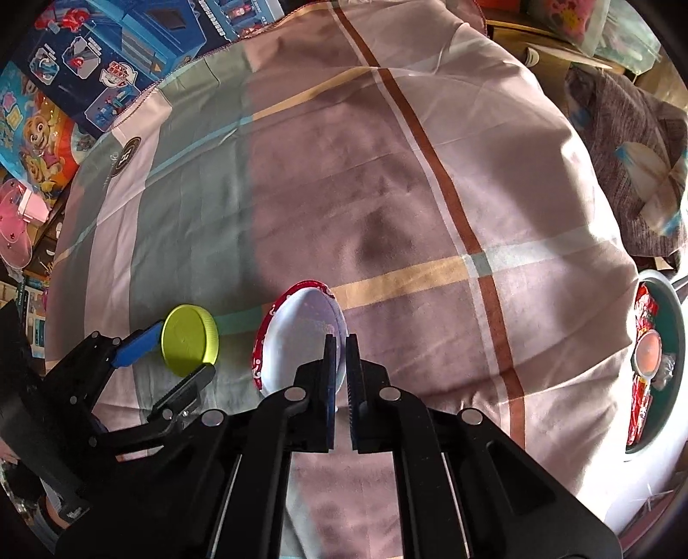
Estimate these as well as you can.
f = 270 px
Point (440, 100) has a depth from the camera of 165 mm.
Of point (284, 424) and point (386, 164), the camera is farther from point (386, 164).
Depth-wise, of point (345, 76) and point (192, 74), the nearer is point (345, 76).
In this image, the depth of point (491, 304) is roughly 138 mm.
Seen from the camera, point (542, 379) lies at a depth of 111 mm.
